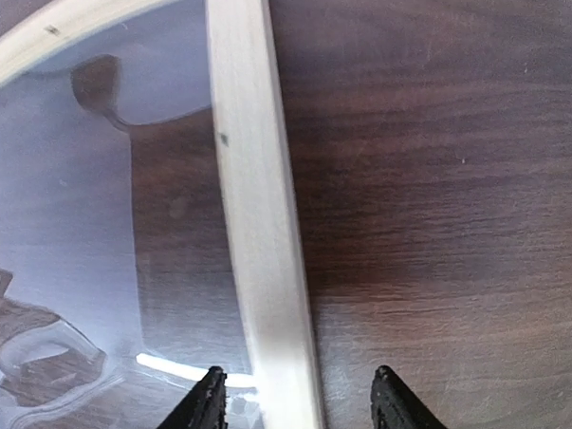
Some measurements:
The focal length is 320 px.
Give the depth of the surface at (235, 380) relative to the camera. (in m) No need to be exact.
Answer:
0.14 m
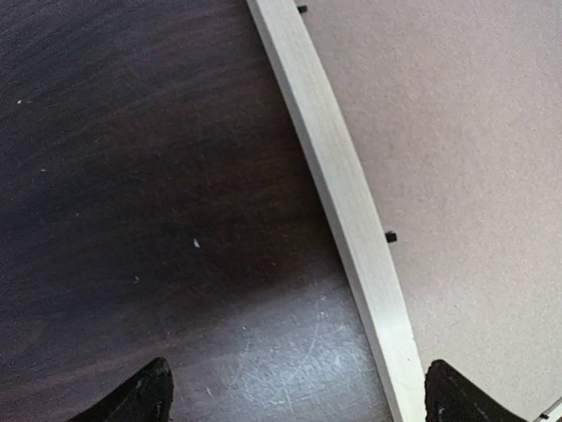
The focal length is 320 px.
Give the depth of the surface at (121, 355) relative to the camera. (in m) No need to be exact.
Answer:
0.15 m
